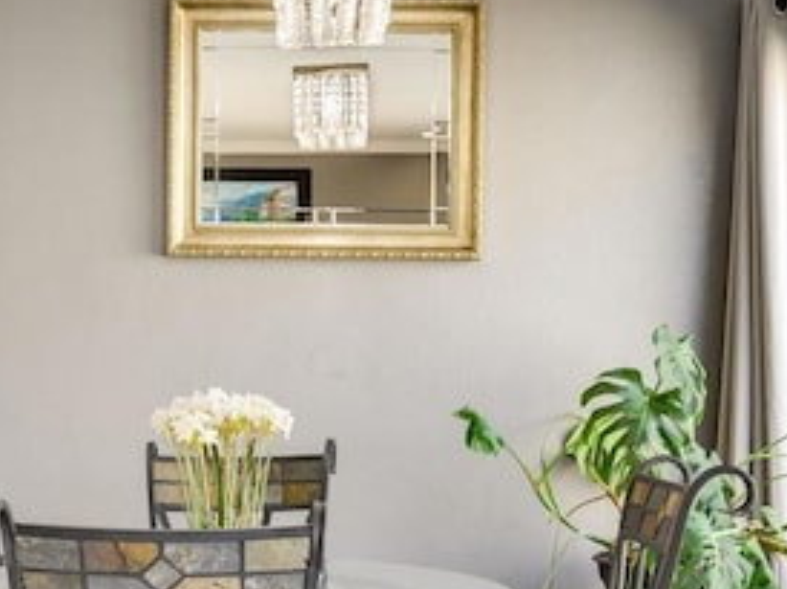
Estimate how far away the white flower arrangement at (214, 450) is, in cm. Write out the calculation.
Opposite edges: (151, 422), (294, 422)
Real size: about 26.3 cm
Size in the image = 294 - 151 = 143 px
Focal length: about 1400 px
Depth = focal length * real size / size in the image = 1400 * 26.3 / 143 = 257.5 cm
